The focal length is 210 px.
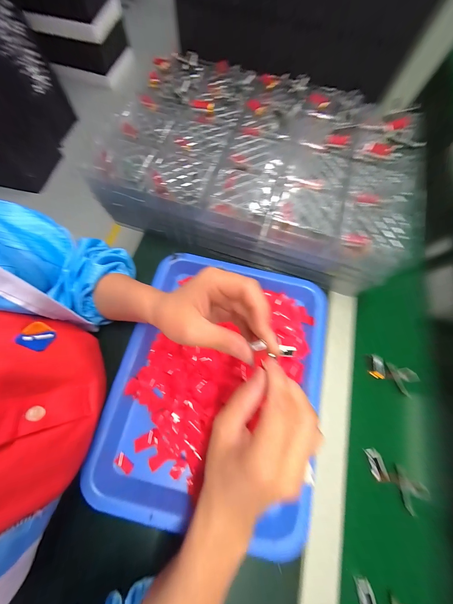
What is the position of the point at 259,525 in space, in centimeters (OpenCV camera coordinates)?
(3.6, 24.8, 23.2)

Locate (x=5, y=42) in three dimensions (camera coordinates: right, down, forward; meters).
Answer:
(-1.064, -1.250, 1.010)

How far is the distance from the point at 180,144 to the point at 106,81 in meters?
2.096

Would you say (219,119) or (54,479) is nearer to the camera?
(54,479)

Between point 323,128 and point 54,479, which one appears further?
point 323,128

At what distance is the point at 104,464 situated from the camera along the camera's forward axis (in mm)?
250

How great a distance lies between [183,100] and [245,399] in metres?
0.435

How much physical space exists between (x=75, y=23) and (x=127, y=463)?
2387 mm

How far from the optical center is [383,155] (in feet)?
0.993

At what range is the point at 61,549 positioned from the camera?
0.801 feet

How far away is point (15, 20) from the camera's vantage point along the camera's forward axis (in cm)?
102.0

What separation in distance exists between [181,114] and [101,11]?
1.932m

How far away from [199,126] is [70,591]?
587mm

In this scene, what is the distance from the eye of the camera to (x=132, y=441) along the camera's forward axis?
0.888 ft

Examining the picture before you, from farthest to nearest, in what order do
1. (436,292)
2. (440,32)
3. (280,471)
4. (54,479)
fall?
(436,292), (440,32), (54,479), (280,471)

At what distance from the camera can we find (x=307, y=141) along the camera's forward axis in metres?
0.305

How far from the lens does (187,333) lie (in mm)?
176

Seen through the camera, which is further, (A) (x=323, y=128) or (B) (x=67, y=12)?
(B) (x=67, y=12)

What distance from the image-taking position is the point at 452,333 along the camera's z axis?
119.9 cm

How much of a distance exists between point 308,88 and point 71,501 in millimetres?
707

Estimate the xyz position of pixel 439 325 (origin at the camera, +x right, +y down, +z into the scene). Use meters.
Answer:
(1.258, 0.140, 1.238)

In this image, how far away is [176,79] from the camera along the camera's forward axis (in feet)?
1.133

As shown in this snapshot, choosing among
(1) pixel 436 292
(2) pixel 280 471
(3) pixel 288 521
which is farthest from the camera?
(1) pixel 436 292
